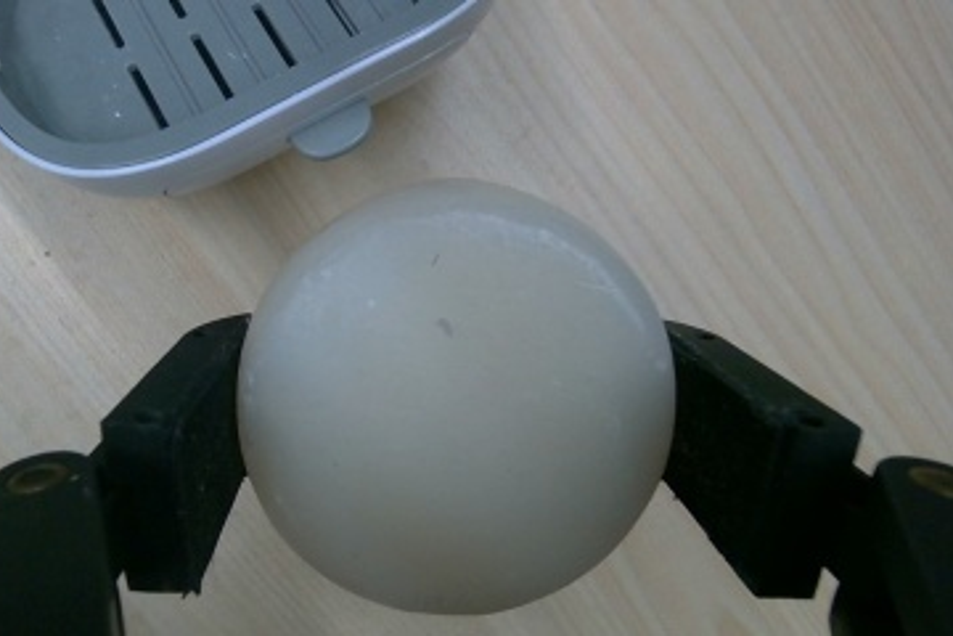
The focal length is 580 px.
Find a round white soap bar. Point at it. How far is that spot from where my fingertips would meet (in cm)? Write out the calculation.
Where the fingertips would meet: at (439, 351), depth ≈ 11.2 cm
Round white soap bar: at (459, 374), depth ≈ 7.6 cm
Ahead = object depth − fingertip depth = 7.6 − 11.2 = -3.6 cm
Right of the fingertips ≈ 0.0 cm
Down from the fingertips ≈ 0.1 cm
Distance = √(ahead² + right² + down²) = √((-3.6)² + 0.0² + 0.1²) = 3.6 cm
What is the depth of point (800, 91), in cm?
20.0
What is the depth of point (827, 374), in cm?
20.3
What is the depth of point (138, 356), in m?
0.172
